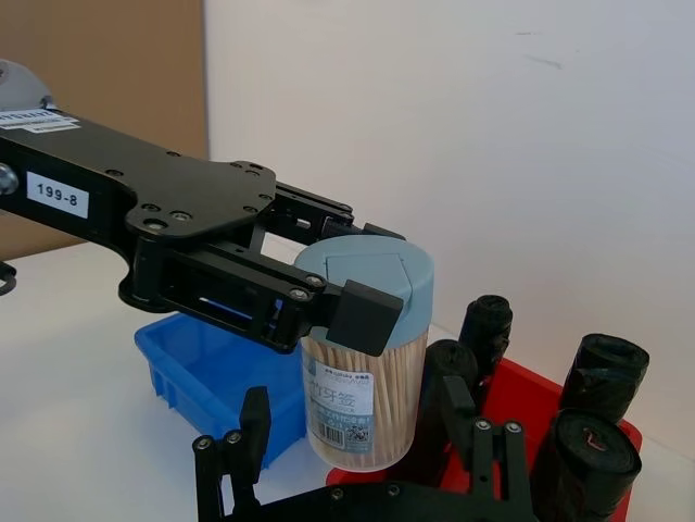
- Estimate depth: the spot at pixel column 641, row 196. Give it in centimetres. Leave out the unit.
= 41
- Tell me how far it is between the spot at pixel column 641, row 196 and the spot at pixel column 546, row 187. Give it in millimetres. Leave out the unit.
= 87
